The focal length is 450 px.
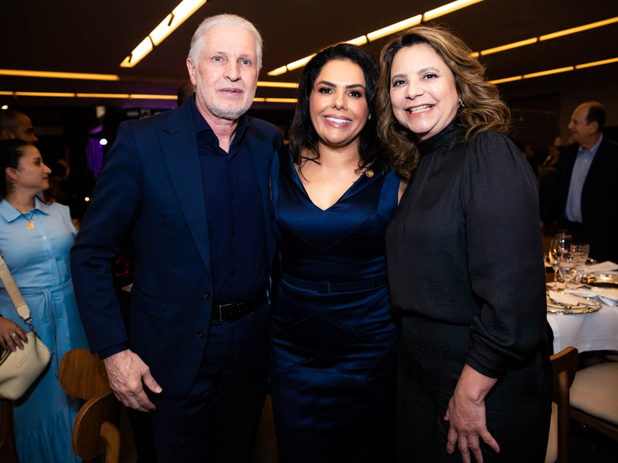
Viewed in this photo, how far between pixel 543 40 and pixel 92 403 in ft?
26.9

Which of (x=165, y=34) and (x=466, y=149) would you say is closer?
(x=466, y=149)

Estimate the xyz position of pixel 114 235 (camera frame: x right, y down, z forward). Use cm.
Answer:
(-66, 1, 151)

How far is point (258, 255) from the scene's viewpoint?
175cm

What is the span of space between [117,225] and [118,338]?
0.37 m

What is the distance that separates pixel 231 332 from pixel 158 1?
4653mm

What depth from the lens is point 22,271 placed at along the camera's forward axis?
2253mm

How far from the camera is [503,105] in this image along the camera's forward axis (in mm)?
1364

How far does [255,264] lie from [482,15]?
563 centimetres

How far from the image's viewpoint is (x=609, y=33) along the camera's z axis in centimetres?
676

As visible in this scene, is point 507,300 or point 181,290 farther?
point 181,290

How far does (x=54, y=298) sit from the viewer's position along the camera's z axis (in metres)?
2.30

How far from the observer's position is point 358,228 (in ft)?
5.90

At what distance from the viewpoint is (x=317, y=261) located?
1.83m

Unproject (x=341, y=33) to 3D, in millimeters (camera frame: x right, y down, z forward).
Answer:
(481, -2930, 6600)

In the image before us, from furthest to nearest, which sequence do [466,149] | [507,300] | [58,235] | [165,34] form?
1. [165,34]
2. [58,235]
3. [466,149]
4. [507,300]

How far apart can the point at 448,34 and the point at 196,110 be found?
3.11 ft

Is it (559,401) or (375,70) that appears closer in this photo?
(559,401)

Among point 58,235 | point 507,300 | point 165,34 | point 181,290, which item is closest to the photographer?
point 507,300

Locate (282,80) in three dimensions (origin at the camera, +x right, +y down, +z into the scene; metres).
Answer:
(-0.62, -3.53, 10.42)

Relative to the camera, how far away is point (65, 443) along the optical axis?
2.30m

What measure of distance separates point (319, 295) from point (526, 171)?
36.7 inches

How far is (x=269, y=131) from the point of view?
6.88 feet
